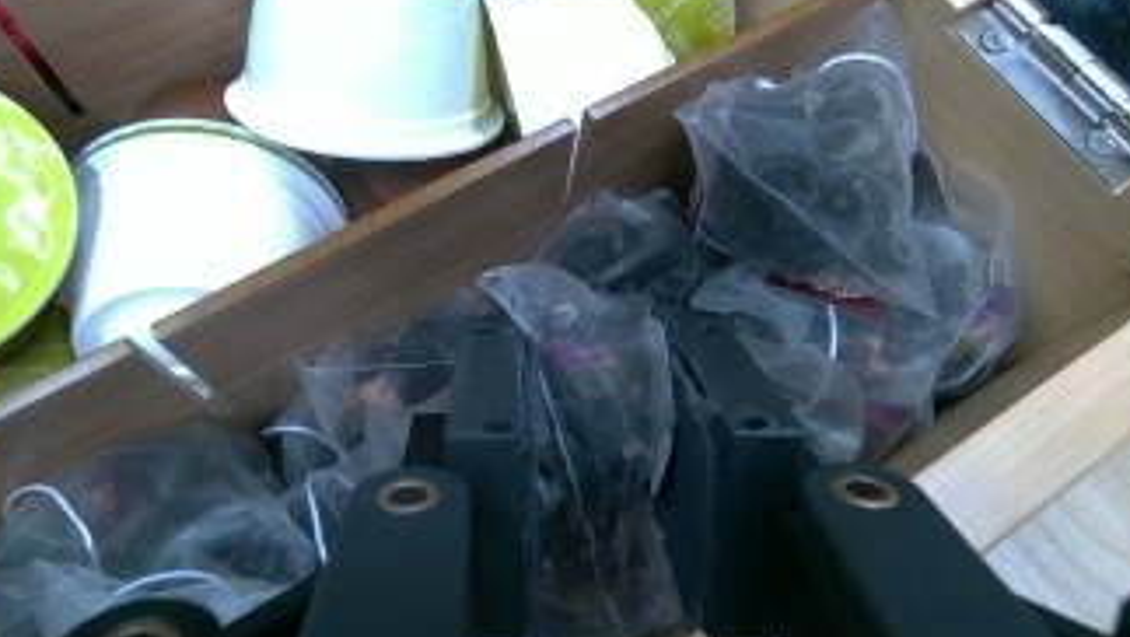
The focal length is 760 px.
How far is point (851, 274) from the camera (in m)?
0.12
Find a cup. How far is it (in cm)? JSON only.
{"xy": [362, 82], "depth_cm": 12.7}
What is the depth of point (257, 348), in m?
0.11
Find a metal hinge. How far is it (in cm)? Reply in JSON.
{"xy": [1093, 61], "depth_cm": 12.4}
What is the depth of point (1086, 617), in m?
0.16
